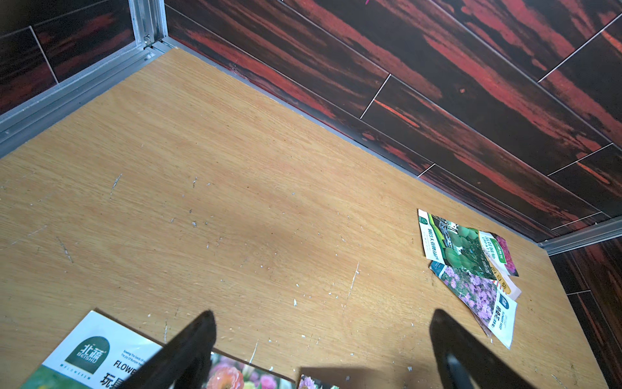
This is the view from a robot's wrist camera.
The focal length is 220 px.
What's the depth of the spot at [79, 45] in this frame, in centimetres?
Roughly 35.3cm.

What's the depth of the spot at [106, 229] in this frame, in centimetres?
Roughly 24.9cm.

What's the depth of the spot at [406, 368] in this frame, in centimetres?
Roughly 31.1cm.

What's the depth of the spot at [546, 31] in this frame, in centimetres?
Roughly 33.9cm.

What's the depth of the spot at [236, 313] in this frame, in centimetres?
Roughly 26.0cm.

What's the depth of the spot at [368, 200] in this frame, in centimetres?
Roughly 45.3cm.

